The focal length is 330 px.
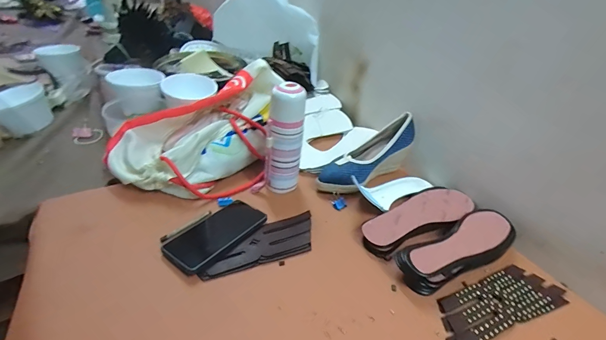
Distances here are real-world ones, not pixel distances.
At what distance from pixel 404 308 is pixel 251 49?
2.847 feet

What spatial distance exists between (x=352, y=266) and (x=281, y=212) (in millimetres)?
161

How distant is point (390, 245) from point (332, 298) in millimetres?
136

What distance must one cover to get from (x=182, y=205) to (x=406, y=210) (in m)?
0.398

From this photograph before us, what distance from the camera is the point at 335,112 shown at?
865mm

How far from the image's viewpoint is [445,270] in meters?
0.483

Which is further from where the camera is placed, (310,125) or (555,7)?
(310,125)

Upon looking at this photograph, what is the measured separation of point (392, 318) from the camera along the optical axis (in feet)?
1.480

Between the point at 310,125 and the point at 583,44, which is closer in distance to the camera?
the point at 583,44

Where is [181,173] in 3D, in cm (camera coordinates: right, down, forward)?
(-21.6, 0.7, 58.5)

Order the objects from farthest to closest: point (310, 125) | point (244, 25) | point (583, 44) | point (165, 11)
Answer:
point (165, 11) > point (244, 25) > point (310, 125) > point (583, 44)

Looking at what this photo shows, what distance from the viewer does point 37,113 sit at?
2.648ft

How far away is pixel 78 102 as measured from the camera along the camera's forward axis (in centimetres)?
91.6

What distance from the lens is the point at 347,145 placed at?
0.787m

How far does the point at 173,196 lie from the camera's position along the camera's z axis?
59.8 centimetres

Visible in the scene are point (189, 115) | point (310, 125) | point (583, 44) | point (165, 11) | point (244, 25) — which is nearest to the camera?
point (583, 44)

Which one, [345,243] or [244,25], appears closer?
[345,243]

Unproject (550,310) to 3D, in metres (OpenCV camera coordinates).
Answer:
(0.357, 0.204, 0.476)

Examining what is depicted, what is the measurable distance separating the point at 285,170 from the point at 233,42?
0.588 meters

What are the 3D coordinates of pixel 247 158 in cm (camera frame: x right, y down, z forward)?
(-11.2, -2.3, 66.4)

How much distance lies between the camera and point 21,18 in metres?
1.579

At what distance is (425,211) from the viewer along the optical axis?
23.16 inches

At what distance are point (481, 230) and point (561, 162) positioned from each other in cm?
17.2
